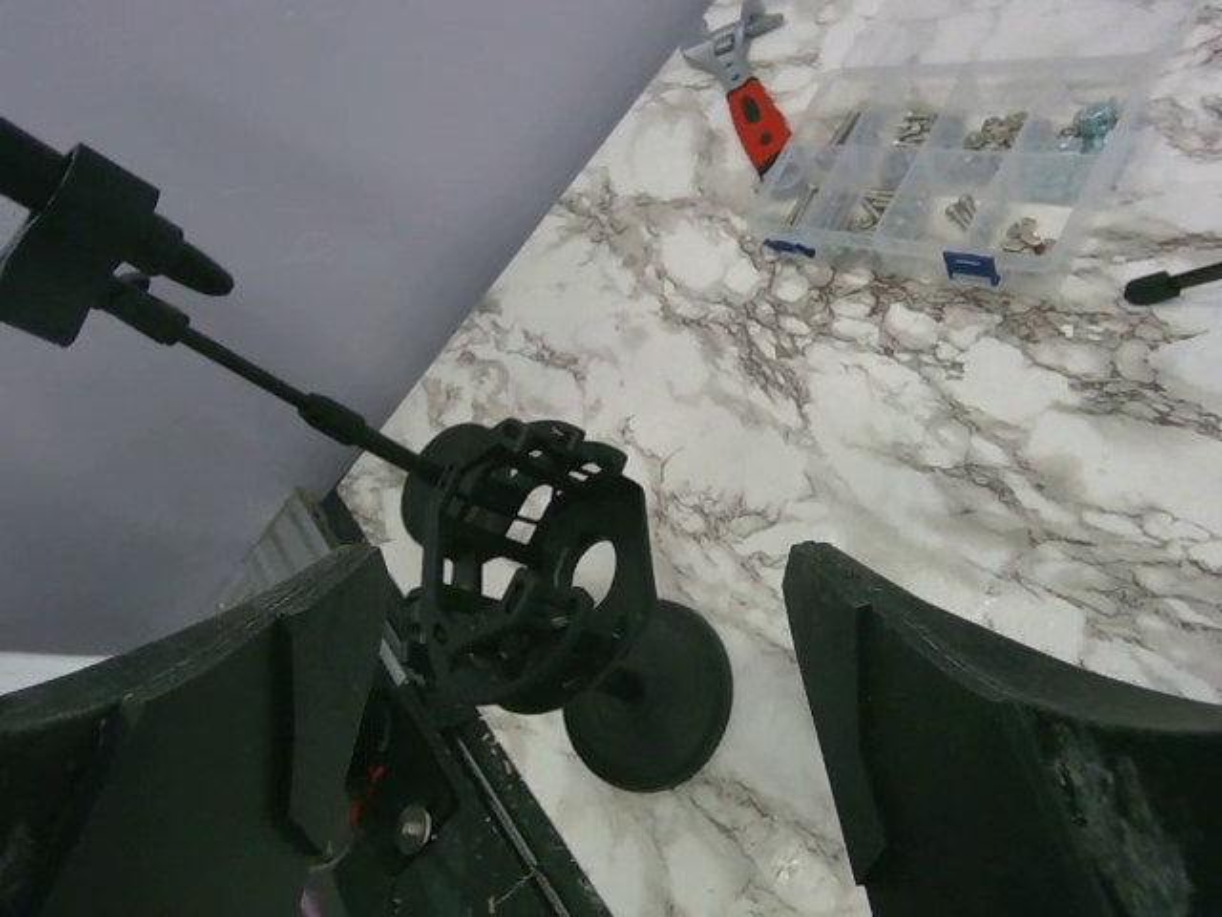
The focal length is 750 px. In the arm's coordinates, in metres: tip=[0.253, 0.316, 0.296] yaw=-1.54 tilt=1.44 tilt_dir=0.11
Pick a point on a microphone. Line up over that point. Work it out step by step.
Microphone: pixel (35, 170)
Spot straight below the gripper: (920, 764)
Gap right in the image ≈ -0.273 m
Gap up in the image ≈ 0.243 m
Image right, in the arm's axes = (cos(yaw), sin(yaw)) = (cos(-1.54), sin(-1.54)) = (0.031, -1.000)
Image up, in the arm's axes = (-sin(yaw), cos(yaw)) = (1.000, 0.031)
Move = gap right × image right + gap up × image up = -0.273 × (0.031, -1.000) + 0.243 × (1.000, 0.031) = (0.235, 0.281) m
New position = tip + move = (0.253, 0.316) + (0.235, 0.281) = (0.488, 0.597) m
Distance to move = √(0.235² + 0.281²) = 0.366 m
Already lined up (within 0.02 m)? 0.366 ≥ 0.02, so no
